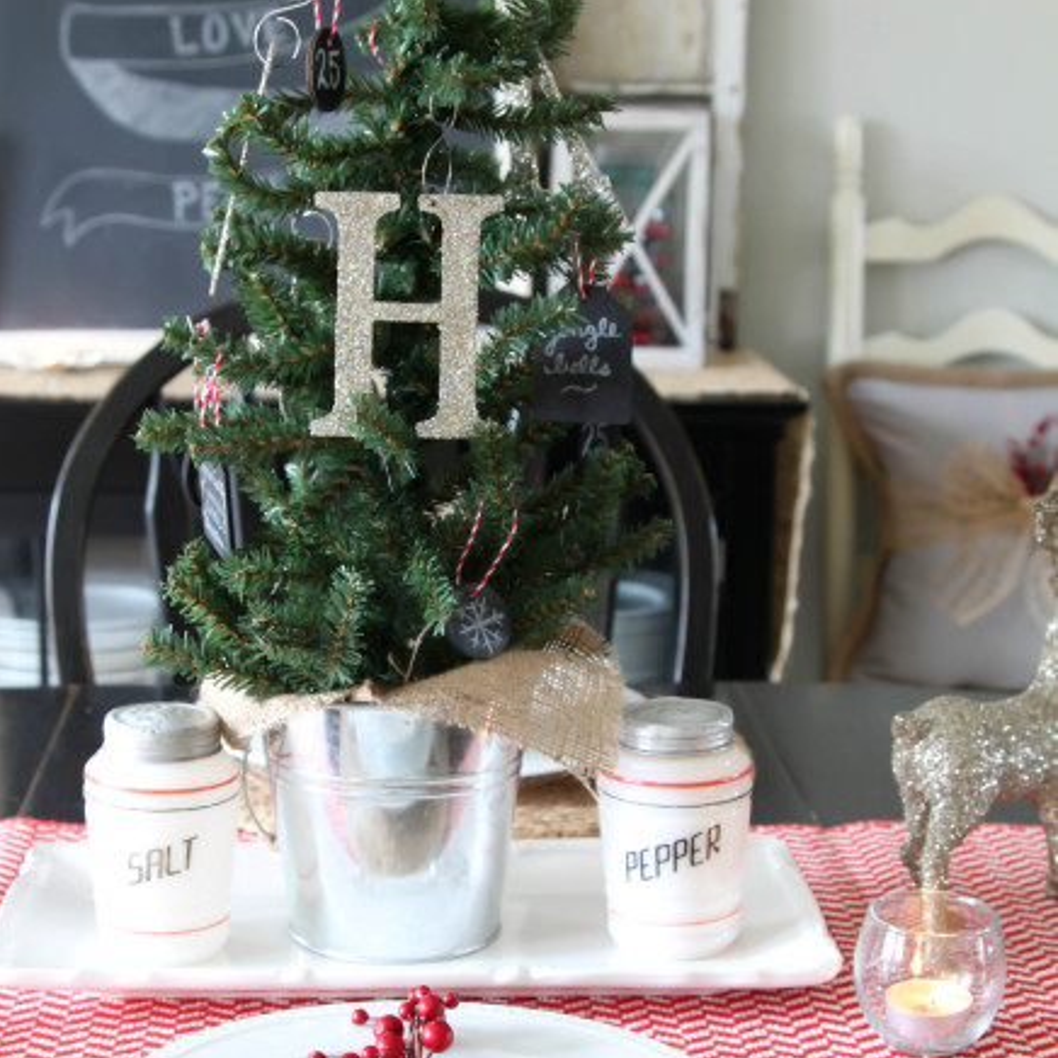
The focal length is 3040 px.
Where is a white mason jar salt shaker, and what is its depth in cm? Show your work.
Pixel: (161, 833)
Edge pixels: (161, 702), (161, 964)
Apparent size = 964 - 702 = 262 px
True size: about 11.7 cm
Distance = focal length * true size / apparent size = 3040 * 11.7 / 262 = 135.8 cm
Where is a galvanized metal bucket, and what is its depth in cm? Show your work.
Pixel: (391, 833)
Edge pixels: (333, 707), (450, 957)
Apparent size = sqrt((450 - 333)^2 + (957 - 707)^2) = 276 px
True size: about 12.2 cm
Distance = focal length * true size / apparent size = 3040 * 12.2 / 276 = 134.4 cm
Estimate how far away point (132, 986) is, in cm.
136.9
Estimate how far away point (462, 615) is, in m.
1.314
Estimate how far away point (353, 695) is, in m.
1.315
